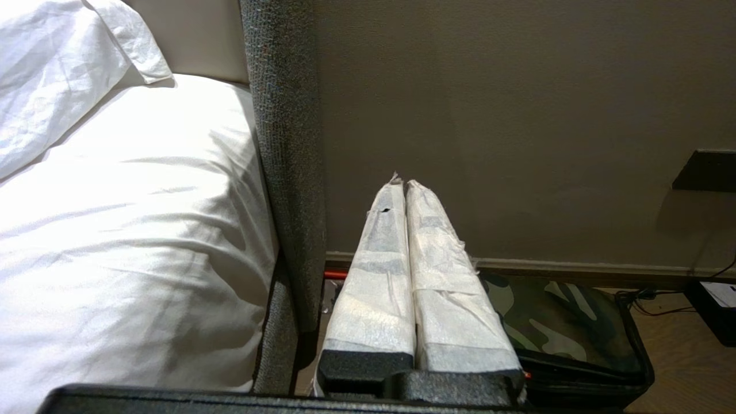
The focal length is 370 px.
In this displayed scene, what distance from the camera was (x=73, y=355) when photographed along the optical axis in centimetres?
21.7

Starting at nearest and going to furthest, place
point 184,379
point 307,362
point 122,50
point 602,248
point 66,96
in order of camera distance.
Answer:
point 184,379
point 66,96
point 122,50
point 307,362
point 602,248

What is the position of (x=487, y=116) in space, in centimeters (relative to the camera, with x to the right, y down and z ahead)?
(24.0, -18.6, 71.9)

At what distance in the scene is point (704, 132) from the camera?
717 millimetres

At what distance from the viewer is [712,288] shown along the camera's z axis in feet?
3.047

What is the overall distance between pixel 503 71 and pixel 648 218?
0.532 meters

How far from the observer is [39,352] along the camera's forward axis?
214 millimetres

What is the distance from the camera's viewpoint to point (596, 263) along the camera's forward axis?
959mm

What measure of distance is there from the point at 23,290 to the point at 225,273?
0.151 metres

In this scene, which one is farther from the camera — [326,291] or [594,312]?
[326,291]

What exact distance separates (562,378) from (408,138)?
1.718ft

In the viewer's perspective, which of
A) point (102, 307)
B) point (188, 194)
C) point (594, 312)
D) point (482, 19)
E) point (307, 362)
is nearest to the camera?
point (102, 307)

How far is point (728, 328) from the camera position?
2.828 ft

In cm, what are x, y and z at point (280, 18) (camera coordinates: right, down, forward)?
(-9.0, -21.0, 40.4)

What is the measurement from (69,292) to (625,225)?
103.0 cm

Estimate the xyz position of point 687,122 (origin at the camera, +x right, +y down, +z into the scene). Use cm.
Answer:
(62.2, -17.1, 70.5)

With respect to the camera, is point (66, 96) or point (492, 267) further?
point (492, 267)

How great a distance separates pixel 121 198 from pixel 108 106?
0.164 m

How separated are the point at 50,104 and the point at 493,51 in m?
0.622

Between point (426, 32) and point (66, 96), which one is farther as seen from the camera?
point (426, 32)

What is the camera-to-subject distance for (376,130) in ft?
2.461

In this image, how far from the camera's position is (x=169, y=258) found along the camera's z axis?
296 millimetres

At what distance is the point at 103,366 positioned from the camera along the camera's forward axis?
221mm
